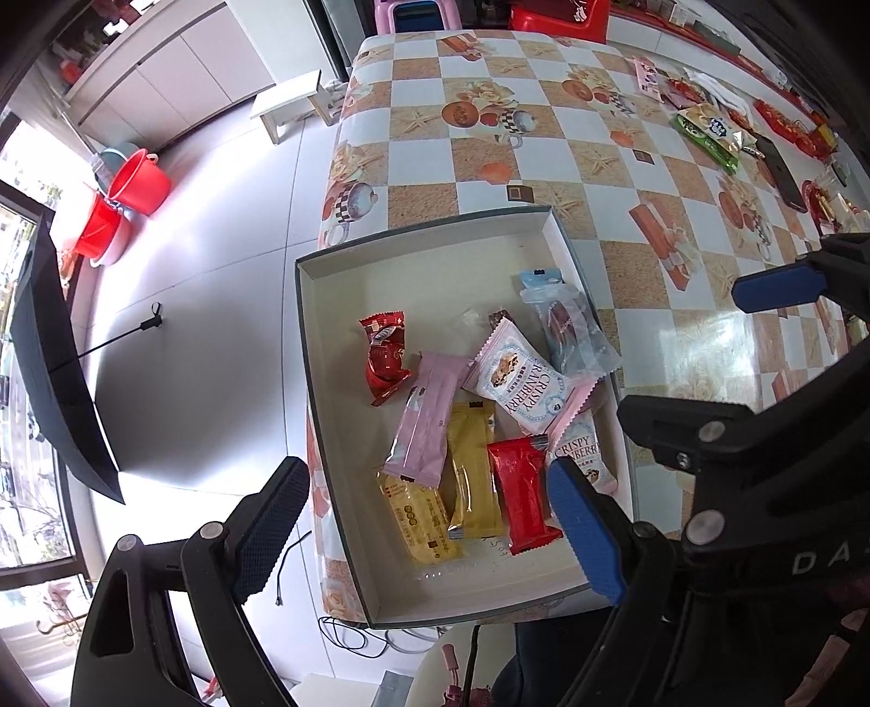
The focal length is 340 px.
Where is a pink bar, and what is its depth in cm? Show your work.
Location: (427, 419)
Edge pixels: (410, 478), (449, 354)
Size in pixels = √((449 − 410)² + (478 − 354)²) = 130 px
Actual size ≈ 8.8 cm
Distance from the camera = focal length × actual size ÷ size in pixels = 340 × 8.8 ÷ 130 = 23.0 cm
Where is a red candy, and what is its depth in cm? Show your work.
Location: (386, 354)
Edge pixels: (380, 312), (390, 396)
Size in pixels = √((390 − 380)² + (396 − 312)²) = 85 px
Actual size ≈ 5.6 cm
Distance from the camera = focal length × actual size ÷ size in pixels = 340 × 5.6 ÷ 85 = 22.4 cm
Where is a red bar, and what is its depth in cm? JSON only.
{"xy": [522, 490], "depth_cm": 20.1}
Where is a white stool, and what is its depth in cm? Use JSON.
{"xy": [294, 104], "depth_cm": 84.7}
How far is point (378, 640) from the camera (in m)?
0.718
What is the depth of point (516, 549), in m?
0.212
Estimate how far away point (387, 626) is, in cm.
18.7
